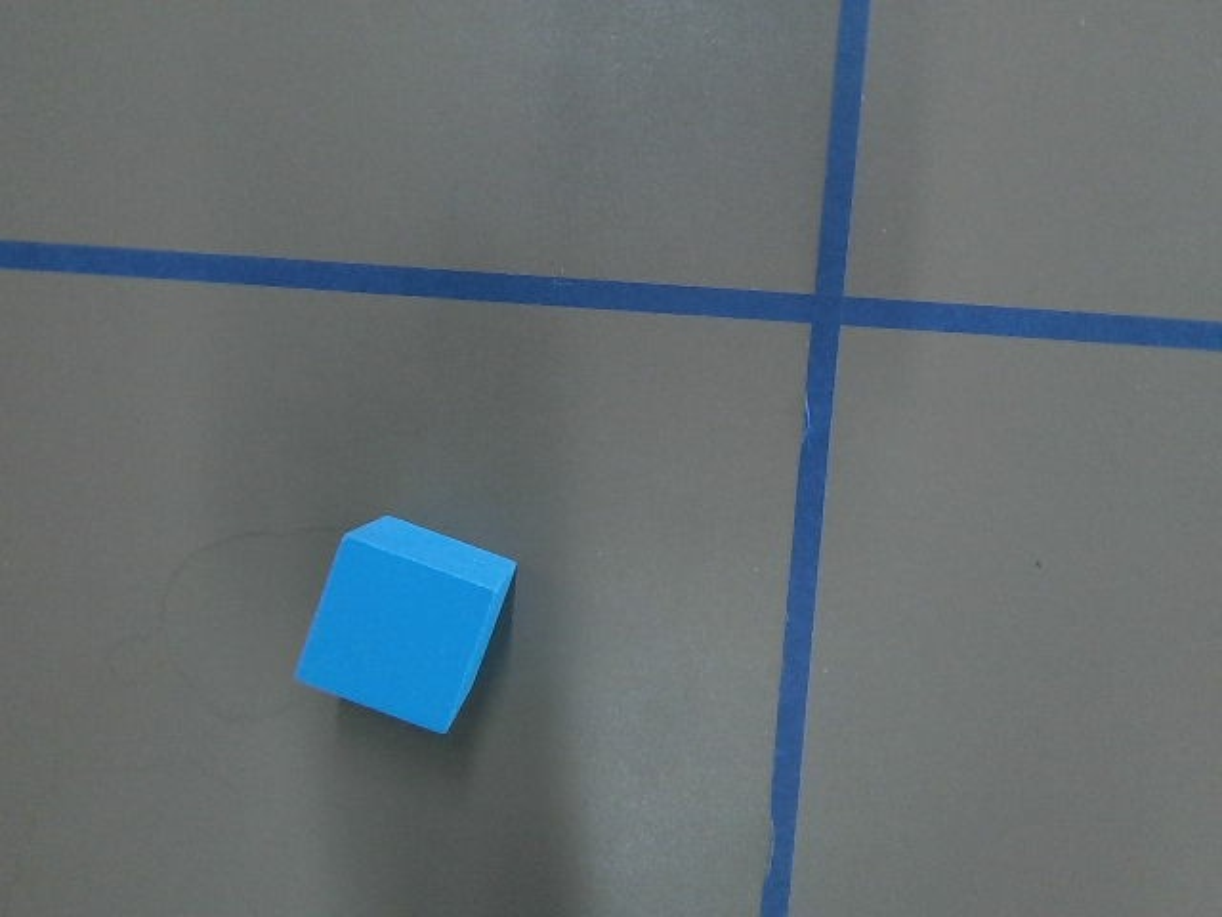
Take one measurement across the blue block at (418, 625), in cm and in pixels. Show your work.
Actual span ≈ 5.2 cm
Opposite edges: (324, 591), (484, 649)
Span in pixels = √((484 - 324)² + (649 - 591)²) = 170 px
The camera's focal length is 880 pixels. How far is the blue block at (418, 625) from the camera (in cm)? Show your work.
Distance from the camera = focal length · actual span / span in pixels = 880 · 5.2 / 170 = 26.9 cm
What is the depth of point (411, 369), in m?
0.318
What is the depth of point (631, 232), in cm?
31.3
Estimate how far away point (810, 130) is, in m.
0.309
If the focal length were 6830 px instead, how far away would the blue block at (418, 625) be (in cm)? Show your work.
Distance from the camera = focal length · actual span / span in pixels = 6830 · 5.2 / 170 = 208.9 cm
